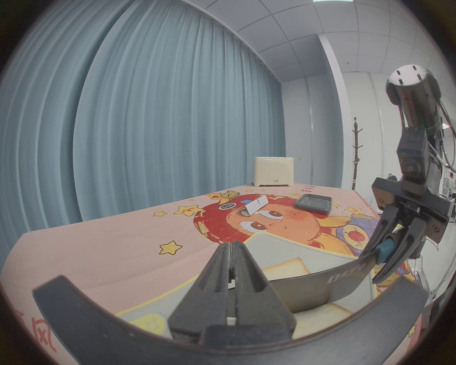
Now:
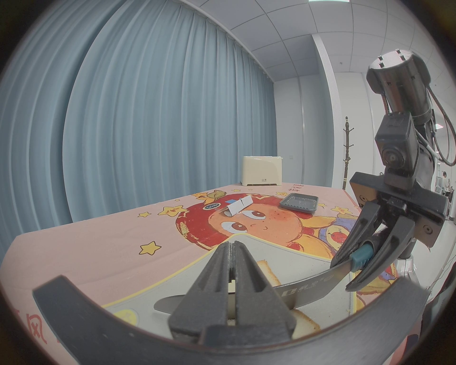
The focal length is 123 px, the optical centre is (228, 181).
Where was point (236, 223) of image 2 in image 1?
[255, 223]
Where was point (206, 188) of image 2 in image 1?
[217, 188]
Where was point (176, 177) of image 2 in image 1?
[187, 178]
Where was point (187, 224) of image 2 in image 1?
[206, 224]
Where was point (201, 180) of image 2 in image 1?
[211, 180]
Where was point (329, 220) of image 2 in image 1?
[345, 220]
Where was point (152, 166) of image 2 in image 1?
[163, 167]
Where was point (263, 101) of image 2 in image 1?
[271, 102]
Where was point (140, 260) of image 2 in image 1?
[162, 260]
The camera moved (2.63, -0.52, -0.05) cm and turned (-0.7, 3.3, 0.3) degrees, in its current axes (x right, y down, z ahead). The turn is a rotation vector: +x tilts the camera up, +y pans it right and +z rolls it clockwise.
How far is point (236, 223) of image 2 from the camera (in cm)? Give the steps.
Match in image 1: (255, 223)
Lens distortion: small
Without the rotation = (255, 223) rotated by (0.7, -3.3, -0.3) degrees = (248, 221)
Shift in x = 248 - 236 = 12 px
Pixels from centre = 248 - 228 = 20 px
Depth = (focal length × move right - pixels from centre × move ahead) / shift = (123 × 2.63 - 20 × (-0.05)) / 12 = (323.49 - (-1)) / 12 = 324.49 / 12 = 27.0 cm
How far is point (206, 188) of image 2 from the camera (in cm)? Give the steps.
Match in image 1: (217, 188)
Lens distortion: small
Without the rotation = (217, 188) rotated by (0.7, -3.3, -0.3) degrees = (210, 187)
Shift in x = 210 - 206 = 4 px, too small to triangulate
Estimated depth ≈ 118.7 cm
